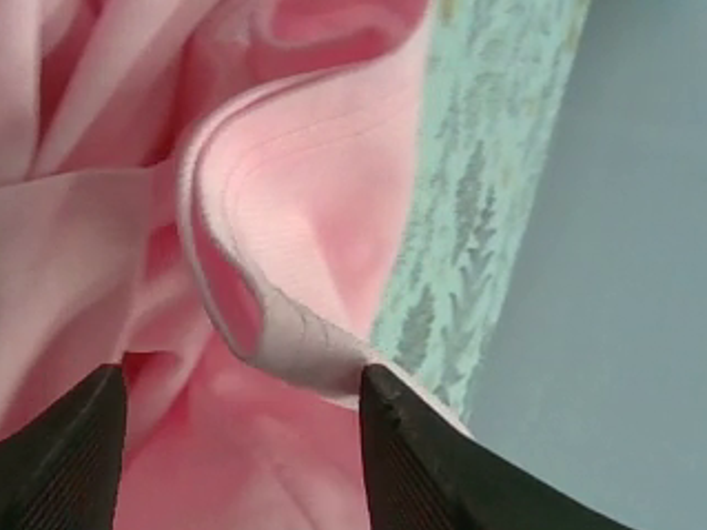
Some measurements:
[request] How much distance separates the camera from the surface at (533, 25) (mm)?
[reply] 567 mm.
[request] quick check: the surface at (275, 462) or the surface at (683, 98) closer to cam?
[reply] The surface at (275, 462).
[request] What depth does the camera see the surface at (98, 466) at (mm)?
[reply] 117 mm.
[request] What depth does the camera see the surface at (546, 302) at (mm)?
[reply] 703 mm.
